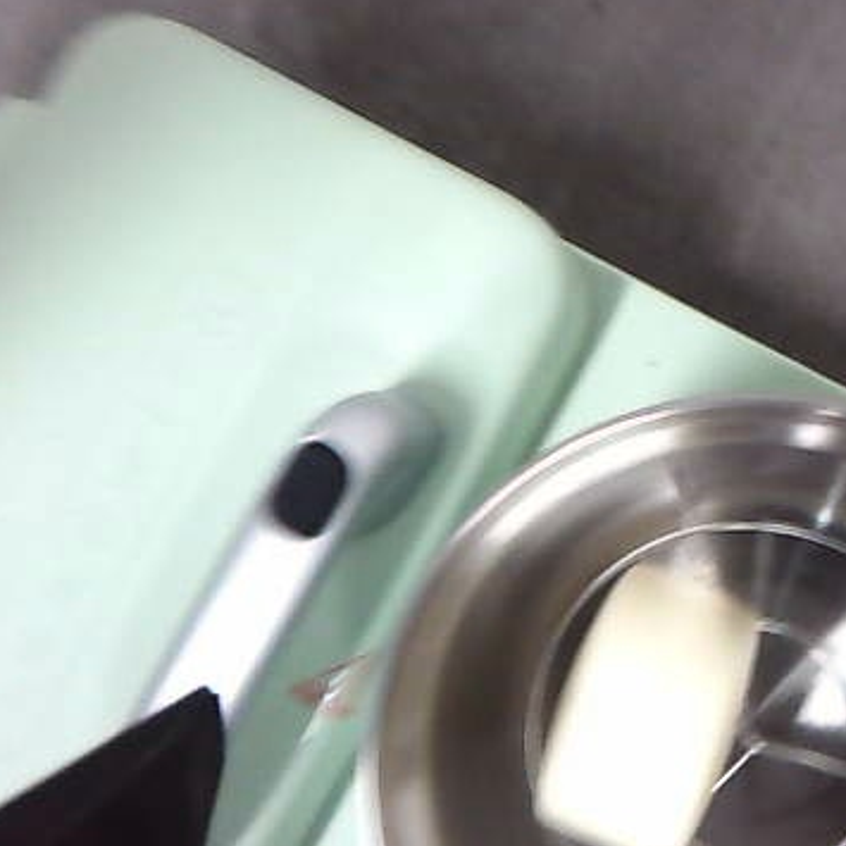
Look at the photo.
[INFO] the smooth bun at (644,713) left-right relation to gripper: right
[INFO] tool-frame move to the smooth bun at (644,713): 20 mm to the right, 51 mm down, 76 mm forward
